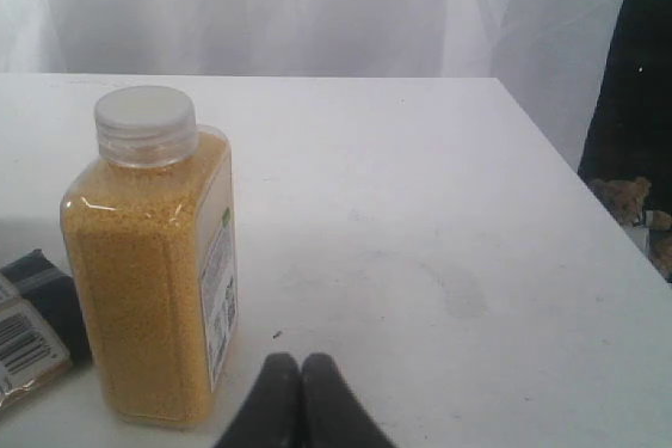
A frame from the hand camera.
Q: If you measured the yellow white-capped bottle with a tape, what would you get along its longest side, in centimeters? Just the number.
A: 16.5
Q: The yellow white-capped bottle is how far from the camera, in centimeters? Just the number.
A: 24.1
